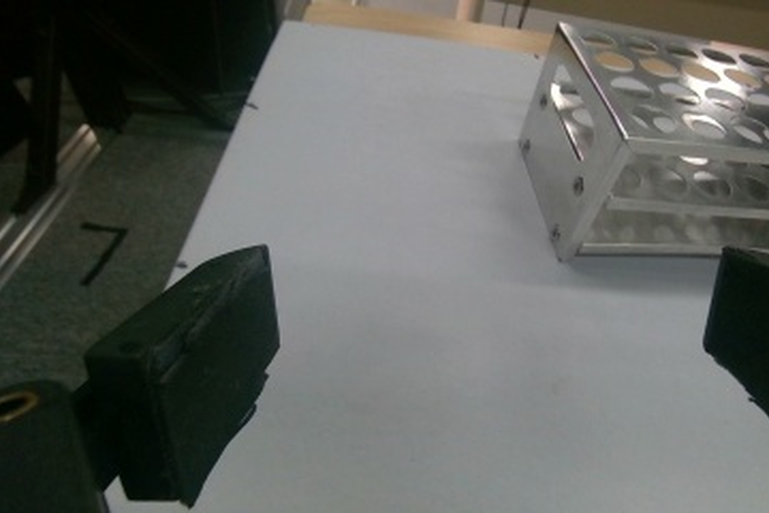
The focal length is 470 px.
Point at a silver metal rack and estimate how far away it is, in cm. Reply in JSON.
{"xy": [708, 144], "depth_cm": 18.2}
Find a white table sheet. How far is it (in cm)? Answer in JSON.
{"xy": [496, 383], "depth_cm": 17.9}
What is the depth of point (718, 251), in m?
0.24
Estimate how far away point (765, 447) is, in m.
0.18
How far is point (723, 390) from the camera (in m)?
0.19
